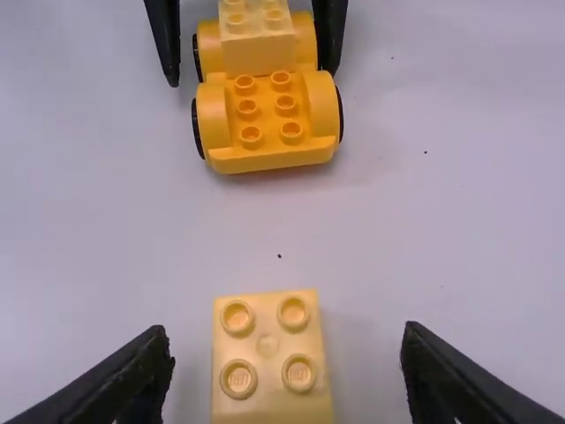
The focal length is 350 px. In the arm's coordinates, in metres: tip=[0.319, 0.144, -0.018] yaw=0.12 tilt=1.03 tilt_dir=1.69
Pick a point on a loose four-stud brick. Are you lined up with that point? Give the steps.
Loose four-stud brick: pixel (270, 354)
Spot straight below the gripper: (286, 344)
Gap right in the image ≈ -0.004 m
Gap up in the image ≈ -0.002 m
Image right, in the arm's axes = (cos(yaw), sin(yaw)) = (cos(0.12), sin(0.12)) = (0.993, 0.120)
Image up, in the arm's axes = (-sin(yaw), cos(yaw)) = (-0.120, 0.993)
Move = gap right * image right + gap up * image up = -0.004 * (0.993, 0.120) + (-0.002) * (-0.120, 0.993) = (-0.004, -0.002) m
Goal = tip + move = (0.319, 0.144) + (-0.004, -0.002) = (0.315, 0.142) m
Length of the move = sqrt((-0.004)^2 + (-0.002)^2) = 0.004 m
Lined up (within 0.02 m)? 0.004 < 0.02, so yes
